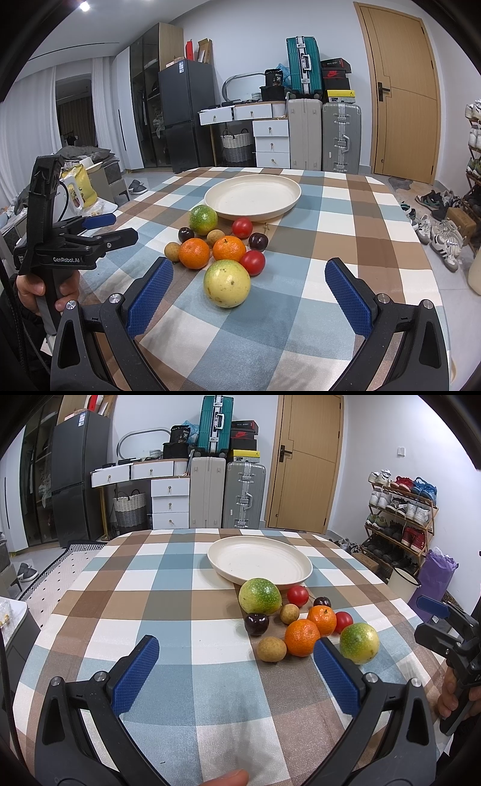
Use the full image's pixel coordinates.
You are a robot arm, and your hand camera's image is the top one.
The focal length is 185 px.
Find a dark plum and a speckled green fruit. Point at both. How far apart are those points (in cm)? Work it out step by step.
Dark plum: at (257, 241), depth ≈ 24.2 cm
Speckled green fruit: at (203, 220), depth ≈ 27.0 cm
Difference in the image plane ≈ 8.5 cm
Depth difference = 27.0 − 24.2 = 2.8 cm
Straight-line distance = √(difference in the image plane² + depth difference²) = √(8.5² + 2.8²) = 8.9 cm
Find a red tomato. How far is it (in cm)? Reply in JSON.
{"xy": [253, 262], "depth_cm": 20.4}
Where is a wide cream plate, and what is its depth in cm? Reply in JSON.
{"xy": [289, 188], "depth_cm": 40.2}
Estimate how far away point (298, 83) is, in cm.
130.0
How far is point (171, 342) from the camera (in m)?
0.14
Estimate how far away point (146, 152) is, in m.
2.54
